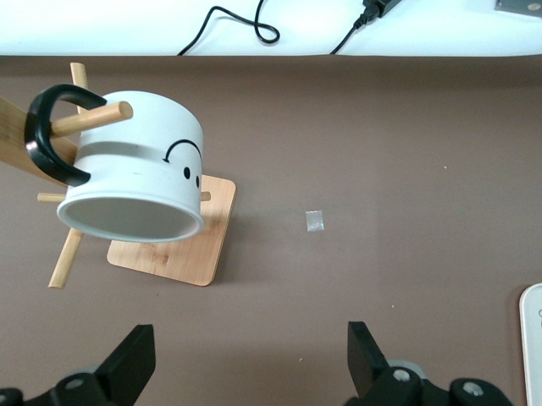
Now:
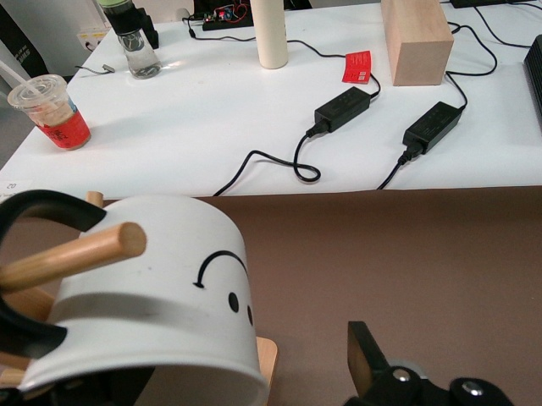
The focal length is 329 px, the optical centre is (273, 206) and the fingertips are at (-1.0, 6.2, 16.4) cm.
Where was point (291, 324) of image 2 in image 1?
[247, 168]
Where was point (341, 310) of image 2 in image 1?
[287, 160]
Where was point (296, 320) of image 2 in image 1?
[251, 166]
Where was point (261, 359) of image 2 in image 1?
[223, 193]
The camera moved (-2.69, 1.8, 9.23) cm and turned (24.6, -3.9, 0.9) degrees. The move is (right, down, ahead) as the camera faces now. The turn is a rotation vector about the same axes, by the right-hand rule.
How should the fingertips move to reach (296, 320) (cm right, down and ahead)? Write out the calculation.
Match in image 1: (251, 166)
Lens distortion: small
Without the rotation = (251, 166) rotated by (-24.6, 3.9, -0.9) degrees = (274, 311)
Shift in x = 274 - 296 = -22 px
Pixels from centre = 274 - 273 = 1 px
Depth = (focal length · move right - pixels from centre · move ahead) / shift = (329 · (-2.69) - 1 · 9.23) / (-22) = (-885.01 - 9.23) / (-22) = -894.24 / (-22) = 40.6 cm
Right of the camera = (x - centre x) · depth / focal length = (296 - 273) · 40.6 / 329 = 2.8 cm
Down from the camera = (y - centre y) · depth / focal length = (320 - 206) · 40.6 / 329 = 14.1 cm
From the fingertips = (right, down, depth) - fingertips = (2.8, 14.1, 40.6) - (-1.0, 6.2, 16.4) = (3.8, 7.9, 24.2) cm
Would the fingertips close on that exact spot? no
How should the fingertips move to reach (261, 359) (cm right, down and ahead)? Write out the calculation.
Match in image 1: (223, 193)
Lens distortion: small
Without the rotation = (223, 193) rotated by (-24.6, 3.9, -0.9) degrees = (244, 341)
Shift in y = 341 - 359 = -18 px
Pixels from centre = 341 - 206 = 135 px
Depth = (focal length · move down - pixels from centre · move ahead) / shift = (329 · 1.8 - 135 · 9.23) / (-18) = (592.2 - 1246.05) / (-18) = -653.85 / (-18) = 36.3 cm
Right of the camera = (x - centre x) · depth / focal length = (261 - 273) · 36.3 / 329 = -1.3 cm
Down from the camera = (y - centre y) · depth / focal length = (359 - 206) · 36.3 / 329 = 16.9 cm
From the fingertips = (right, down, depth) - fingertips = (-1.3, 16.9, 36.3) - (-1.0, 6.2, 16.4) = (-0.3, 10.7, 19.9) cm
Would the fingertips close on that exact spot? no
